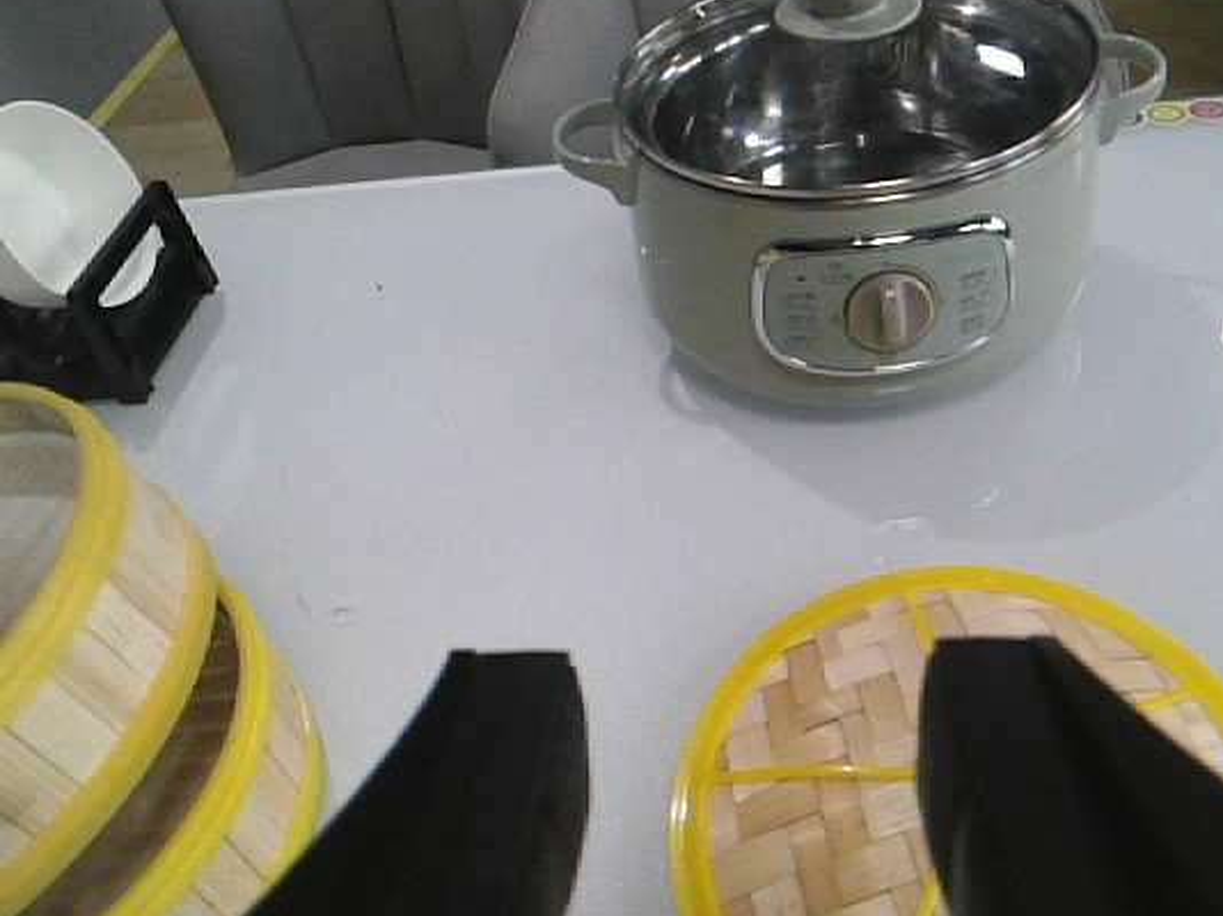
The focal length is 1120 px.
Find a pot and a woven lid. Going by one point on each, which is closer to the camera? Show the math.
Pot: at (882, 195), depth: about 48.2 cm
Woven lid: at (843, 848), depth: about 38.5 cm
Compare the depths: 38.5 < 48.2
Answer: woven lid
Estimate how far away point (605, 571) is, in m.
0.529
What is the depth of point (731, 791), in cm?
41.6
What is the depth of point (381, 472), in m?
0.595
